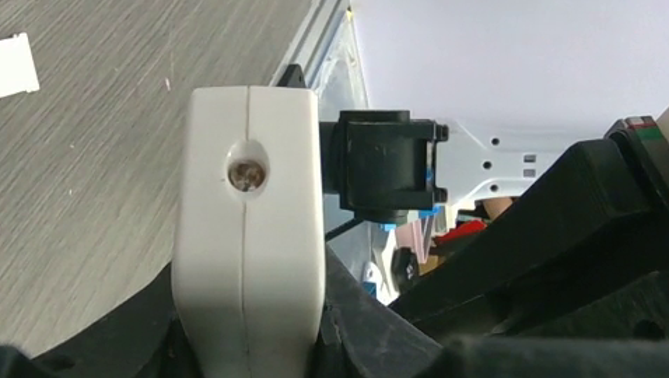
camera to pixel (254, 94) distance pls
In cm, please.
9.2 centimeters or so.
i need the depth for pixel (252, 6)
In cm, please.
Maybe 50.0 centimeters.
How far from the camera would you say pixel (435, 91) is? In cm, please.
Its depth is about 82.1 centimeters.
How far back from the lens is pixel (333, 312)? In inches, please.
Approximately 3.6 inches.
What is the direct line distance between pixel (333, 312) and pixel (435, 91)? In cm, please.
Straight line: 75.6 centimeters.
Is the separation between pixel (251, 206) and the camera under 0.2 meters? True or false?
True
